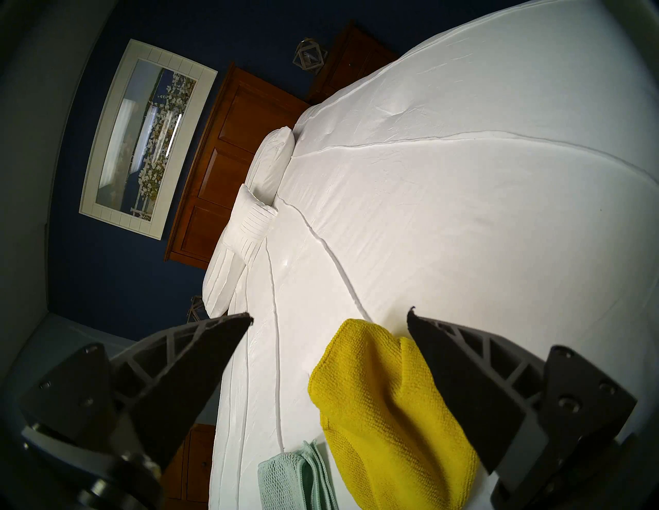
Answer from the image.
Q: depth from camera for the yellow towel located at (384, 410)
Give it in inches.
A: approx. 5.9 inches
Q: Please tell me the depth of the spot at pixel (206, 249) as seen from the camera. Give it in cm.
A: approx. 211.4 centimetres
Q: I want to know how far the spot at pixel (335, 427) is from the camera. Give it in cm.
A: approx. 20.5 centimetres
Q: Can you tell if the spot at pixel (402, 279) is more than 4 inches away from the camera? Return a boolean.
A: true
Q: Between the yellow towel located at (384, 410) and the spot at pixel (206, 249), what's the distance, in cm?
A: approx. 224.1 centimetres
